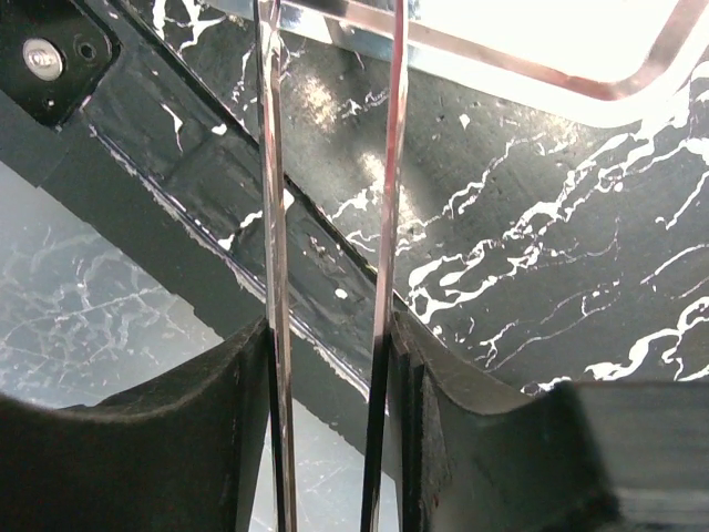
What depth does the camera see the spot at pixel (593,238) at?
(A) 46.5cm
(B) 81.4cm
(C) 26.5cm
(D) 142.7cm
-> C
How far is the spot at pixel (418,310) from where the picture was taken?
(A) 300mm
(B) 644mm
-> A
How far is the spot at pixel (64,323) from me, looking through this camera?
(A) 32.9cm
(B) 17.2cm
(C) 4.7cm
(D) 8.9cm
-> A
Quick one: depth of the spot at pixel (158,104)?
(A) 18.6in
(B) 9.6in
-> B
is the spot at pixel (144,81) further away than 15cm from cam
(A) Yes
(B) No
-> A
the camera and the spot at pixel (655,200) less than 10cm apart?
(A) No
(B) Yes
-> A
